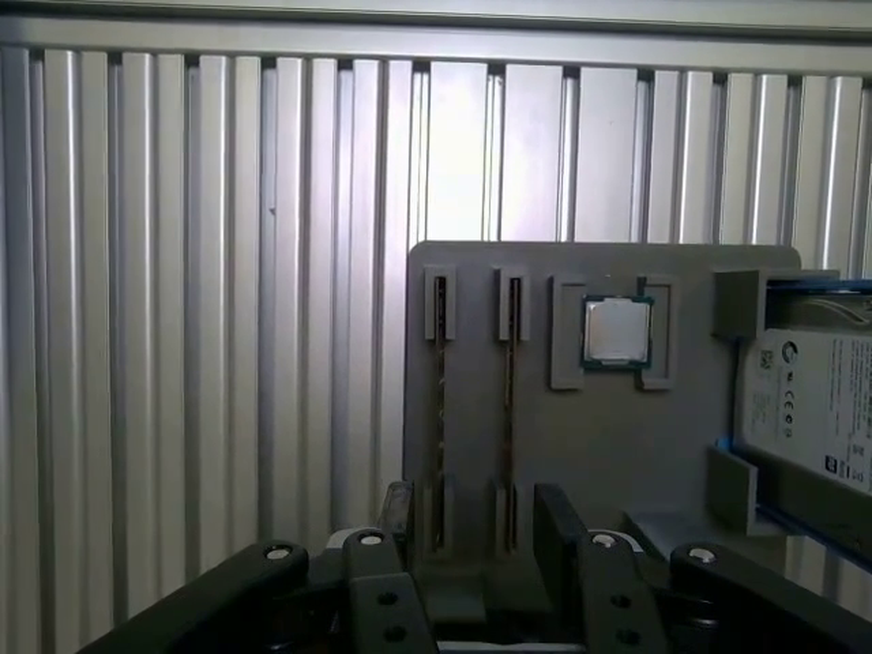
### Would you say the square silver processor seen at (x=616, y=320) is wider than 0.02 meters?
Yes

